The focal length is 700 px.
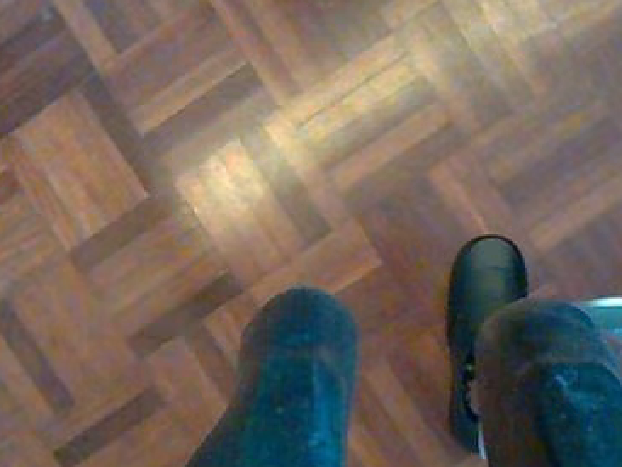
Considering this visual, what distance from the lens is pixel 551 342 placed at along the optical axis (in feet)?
0.25

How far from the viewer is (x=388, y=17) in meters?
0.64

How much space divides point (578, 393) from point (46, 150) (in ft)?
2.24

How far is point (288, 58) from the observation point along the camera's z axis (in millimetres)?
653

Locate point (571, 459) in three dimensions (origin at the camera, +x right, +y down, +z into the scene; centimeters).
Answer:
(2.4, 2.1, 5.9)

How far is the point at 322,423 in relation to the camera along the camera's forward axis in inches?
2.55

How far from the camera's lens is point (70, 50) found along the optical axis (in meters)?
0.68

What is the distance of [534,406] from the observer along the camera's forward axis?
0.223ft

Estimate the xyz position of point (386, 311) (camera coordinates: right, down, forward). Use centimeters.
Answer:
(7.1, 7.4, 63.6)

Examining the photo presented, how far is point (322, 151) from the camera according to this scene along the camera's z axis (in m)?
0.65

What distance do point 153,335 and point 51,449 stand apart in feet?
0.52

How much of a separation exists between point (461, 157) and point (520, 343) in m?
0.57

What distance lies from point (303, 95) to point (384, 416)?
0.31m

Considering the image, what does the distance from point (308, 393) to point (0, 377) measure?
706 mm

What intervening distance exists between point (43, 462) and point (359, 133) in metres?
0.45

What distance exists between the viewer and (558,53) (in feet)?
2.04

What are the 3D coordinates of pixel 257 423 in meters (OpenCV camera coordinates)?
(-0.005, 0.018, 0.064)

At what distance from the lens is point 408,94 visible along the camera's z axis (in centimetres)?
63.8
